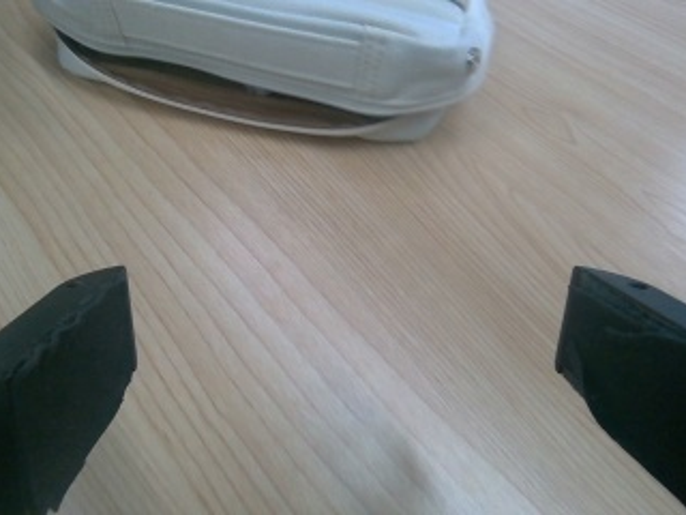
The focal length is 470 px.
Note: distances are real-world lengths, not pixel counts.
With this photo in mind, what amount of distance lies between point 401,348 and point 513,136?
0.130 metres

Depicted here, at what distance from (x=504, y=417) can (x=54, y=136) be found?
8.98 inches

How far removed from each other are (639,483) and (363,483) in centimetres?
8.8

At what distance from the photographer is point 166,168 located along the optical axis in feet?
0.677

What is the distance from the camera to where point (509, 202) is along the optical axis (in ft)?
0.702

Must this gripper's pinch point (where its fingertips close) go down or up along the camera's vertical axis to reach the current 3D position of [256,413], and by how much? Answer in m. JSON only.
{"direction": "down", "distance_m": 0.044}

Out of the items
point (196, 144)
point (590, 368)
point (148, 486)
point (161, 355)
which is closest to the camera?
point (590, 368)

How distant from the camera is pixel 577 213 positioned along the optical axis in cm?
21.4

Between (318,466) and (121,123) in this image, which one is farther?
(121,123)

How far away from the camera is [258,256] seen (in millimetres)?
186

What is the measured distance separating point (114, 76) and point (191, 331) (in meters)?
0.141

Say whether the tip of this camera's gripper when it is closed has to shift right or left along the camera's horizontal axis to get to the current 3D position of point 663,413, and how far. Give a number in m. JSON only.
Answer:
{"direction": "right", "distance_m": 0.048}

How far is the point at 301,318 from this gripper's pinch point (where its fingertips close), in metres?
0.065

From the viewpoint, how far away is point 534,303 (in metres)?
0.187

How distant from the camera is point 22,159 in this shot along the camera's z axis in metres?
0.201

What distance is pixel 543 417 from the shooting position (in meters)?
0.164

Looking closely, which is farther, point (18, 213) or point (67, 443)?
point (18, 213)

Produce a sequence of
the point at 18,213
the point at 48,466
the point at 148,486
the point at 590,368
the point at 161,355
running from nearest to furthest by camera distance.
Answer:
the point at 48,466 < the point at 590,368 < the point at 148,486 < the point at 161,355 < the point at 18,213

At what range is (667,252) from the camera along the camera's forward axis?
20.8 cm

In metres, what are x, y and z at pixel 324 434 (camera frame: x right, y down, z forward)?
(-0.006, 0.058, 0.153)

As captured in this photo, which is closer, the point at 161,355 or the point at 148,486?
the point at 148,486

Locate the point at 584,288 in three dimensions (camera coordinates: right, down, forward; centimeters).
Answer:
(4.2, 0.5, 8.6)

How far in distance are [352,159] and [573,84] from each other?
138 mm

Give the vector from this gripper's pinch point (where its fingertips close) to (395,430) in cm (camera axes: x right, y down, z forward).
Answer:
(1.8, 4.9, 4.3)

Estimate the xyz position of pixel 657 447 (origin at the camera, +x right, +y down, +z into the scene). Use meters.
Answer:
(0.048, 0.029, 0.075)

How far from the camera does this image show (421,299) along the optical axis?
183mm

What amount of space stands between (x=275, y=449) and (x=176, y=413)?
35 millimetres
